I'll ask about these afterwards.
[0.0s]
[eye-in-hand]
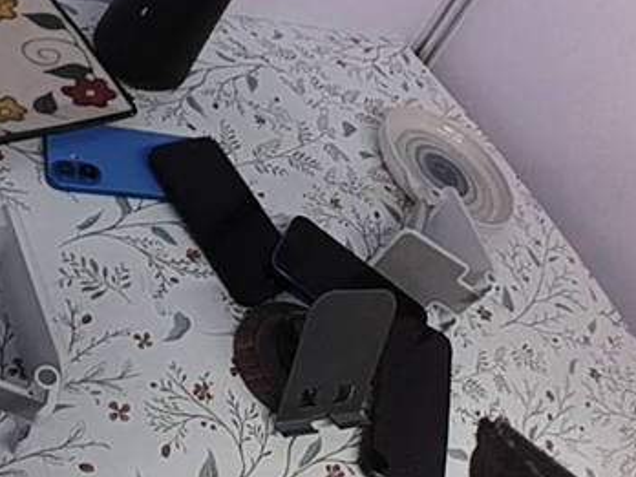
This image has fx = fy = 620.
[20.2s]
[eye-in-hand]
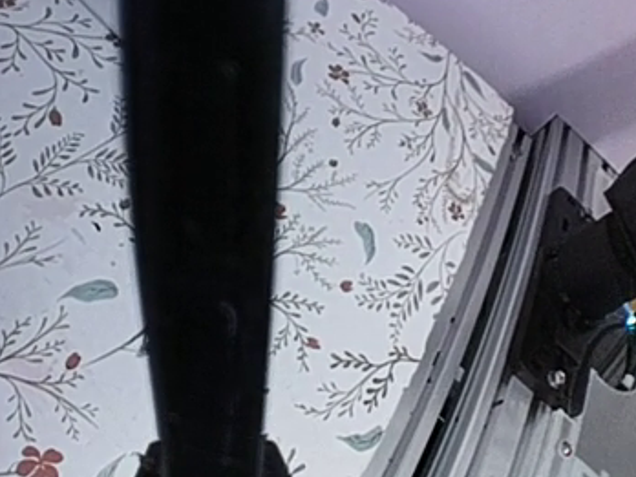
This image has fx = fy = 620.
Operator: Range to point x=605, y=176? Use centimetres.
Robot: 58.4
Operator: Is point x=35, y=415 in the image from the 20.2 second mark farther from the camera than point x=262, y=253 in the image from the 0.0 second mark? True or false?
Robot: False
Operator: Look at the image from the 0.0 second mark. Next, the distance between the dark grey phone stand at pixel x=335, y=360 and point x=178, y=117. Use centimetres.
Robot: 27.6
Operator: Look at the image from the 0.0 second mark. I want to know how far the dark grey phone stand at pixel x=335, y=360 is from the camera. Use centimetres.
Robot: 39.4
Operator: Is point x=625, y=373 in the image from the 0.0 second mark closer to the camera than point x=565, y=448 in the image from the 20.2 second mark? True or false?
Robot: False
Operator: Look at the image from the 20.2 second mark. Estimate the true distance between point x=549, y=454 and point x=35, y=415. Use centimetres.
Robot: 29.8
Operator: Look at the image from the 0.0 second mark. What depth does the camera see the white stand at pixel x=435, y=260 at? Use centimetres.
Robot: 50.8
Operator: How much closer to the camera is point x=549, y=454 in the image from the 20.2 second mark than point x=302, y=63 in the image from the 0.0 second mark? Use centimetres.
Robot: 36.5
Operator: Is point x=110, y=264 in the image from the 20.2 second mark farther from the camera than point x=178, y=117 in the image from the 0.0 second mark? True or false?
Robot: False
